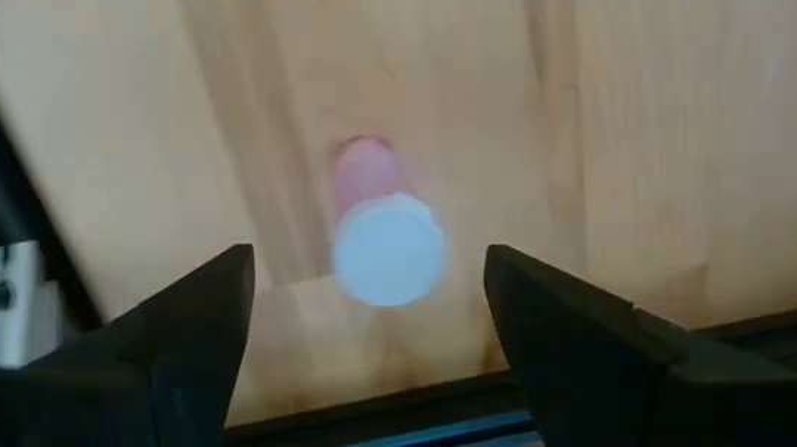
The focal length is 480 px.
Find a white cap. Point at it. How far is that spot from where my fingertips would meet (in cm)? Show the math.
Where the fingertips would meet: at (383, 260), depth: about 10.9 cm
White cap: at (388, 253), depth: about 11.0 cm
Ahead = object depth - fingertip depth = 11.0 - 10.9 = 0.1 cm
Right of the fingertips: about 0.1 cm
Down from the fingertips: about -0.2 cm
Straight-line distance = sqrt(ahead^2 + right^2 + down^2) = sqrt(0.1^2 + 0.1^2 + (-0.2)^2) = 0.2 cm
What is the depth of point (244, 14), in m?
0.150
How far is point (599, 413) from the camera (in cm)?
7.1
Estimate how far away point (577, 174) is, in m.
0.174
